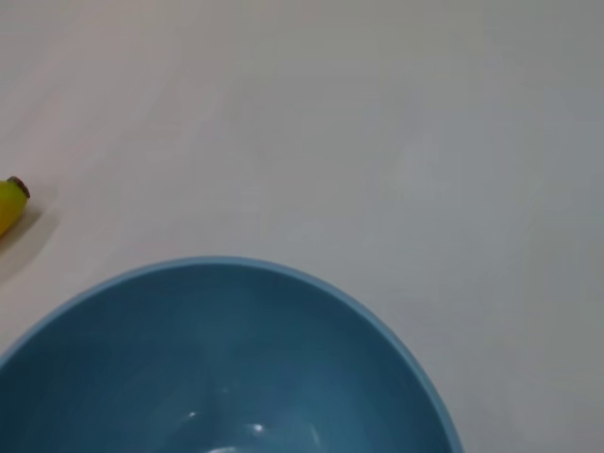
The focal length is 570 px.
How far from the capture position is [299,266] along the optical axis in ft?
0.85

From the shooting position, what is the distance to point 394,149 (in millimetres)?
291

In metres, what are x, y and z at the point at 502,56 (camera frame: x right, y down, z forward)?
(0.107, -0.095, 0.318)

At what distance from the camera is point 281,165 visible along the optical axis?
0.960 ft

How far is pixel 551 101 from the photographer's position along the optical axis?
298 mm

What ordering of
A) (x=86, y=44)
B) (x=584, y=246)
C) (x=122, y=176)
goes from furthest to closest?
(x=86, y=44) → (x=122, y=176) → (x=584, y=246)

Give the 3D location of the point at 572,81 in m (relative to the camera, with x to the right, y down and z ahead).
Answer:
(0.139, -0.077, 0.303)

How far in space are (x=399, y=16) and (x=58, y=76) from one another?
207 millimetres

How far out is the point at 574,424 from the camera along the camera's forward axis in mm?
215

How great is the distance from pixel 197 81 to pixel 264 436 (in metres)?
0.21

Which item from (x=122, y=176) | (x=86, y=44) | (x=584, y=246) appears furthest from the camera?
(x=86, y=44)

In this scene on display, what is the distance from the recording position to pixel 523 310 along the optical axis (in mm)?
240

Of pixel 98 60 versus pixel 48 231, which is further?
pixel 98 60

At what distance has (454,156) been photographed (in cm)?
28.5

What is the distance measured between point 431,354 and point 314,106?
5.87 inches

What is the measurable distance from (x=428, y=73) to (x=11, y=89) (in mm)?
243

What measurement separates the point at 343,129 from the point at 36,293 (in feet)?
0.56

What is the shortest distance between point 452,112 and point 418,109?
18 mm

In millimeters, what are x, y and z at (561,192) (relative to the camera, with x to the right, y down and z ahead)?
(118, -17, 268)

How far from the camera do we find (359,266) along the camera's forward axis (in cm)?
25.8

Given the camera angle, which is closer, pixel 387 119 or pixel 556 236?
pixel 556 236

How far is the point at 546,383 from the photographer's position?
0.22 meters

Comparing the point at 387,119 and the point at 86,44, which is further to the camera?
the point at 86,44
